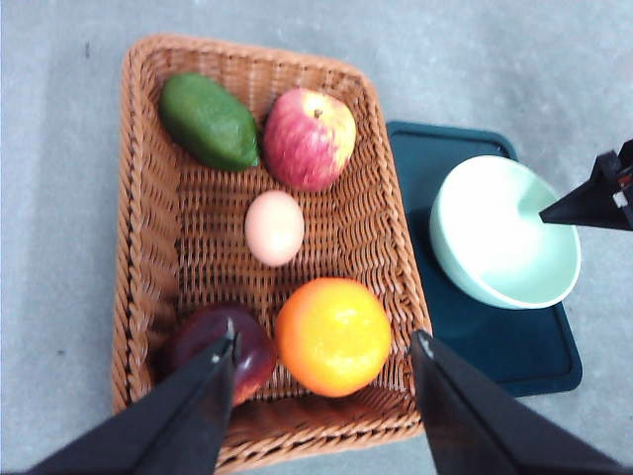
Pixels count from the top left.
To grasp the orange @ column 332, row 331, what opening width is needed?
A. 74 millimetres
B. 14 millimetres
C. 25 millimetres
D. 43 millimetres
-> A.
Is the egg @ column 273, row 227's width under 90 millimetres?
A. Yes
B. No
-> A.
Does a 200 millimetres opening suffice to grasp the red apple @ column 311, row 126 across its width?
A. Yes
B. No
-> A.
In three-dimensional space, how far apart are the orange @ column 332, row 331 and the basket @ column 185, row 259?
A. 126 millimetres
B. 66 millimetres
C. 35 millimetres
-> A.
